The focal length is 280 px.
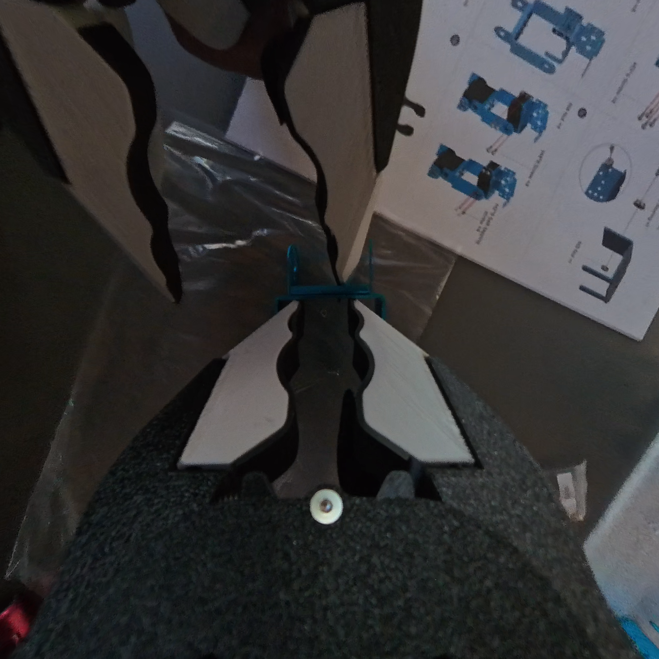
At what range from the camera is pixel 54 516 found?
170 mm

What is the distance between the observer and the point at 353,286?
146 mm

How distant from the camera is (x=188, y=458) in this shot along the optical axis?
0.209 feet

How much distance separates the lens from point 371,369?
0.091m

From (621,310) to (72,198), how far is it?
335 mm

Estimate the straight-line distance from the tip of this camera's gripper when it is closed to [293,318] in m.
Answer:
0.040

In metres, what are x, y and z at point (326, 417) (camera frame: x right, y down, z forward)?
(-0.002, 0.056, 0.176)

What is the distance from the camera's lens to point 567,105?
16.0 centimetres

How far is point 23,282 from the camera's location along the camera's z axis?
0.152 m

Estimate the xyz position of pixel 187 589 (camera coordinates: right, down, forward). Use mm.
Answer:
(-21, 39, 42)

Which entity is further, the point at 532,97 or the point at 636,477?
the point at 636,477

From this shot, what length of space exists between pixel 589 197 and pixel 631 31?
0.088 meters

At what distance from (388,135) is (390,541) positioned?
0.104 m

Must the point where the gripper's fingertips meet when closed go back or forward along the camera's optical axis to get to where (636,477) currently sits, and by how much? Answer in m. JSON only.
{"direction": "forward", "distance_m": 0.043}

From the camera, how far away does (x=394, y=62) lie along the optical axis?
73 mm

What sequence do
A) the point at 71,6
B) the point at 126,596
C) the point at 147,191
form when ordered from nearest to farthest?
the point at 126,596
the point at 71,6
the point at 147,191

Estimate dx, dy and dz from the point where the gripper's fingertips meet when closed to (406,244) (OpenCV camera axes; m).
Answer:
(0.047, -0.036, 0.013)

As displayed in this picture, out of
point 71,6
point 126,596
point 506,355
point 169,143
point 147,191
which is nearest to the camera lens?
point 126,596

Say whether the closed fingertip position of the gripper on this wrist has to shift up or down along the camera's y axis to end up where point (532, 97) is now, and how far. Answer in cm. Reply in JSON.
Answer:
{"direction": "up", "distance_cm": 11.8}

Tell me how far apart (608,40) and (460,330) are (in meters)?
0.180

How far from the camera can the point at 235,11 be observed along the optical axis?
79 millimetres

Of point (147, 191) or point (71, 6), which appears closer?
point (71, 6)

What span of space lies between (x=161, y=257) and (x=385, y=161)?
0.310 feet

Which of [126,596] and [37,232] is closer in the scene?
[126,596]

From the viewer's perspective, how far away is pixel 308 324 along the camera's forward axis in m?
0.167

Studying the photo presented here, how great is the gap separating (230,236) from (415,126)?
0.122 metres

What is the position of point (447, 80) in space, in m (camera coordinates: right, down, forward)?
(0.066, -0.139, 0.154)
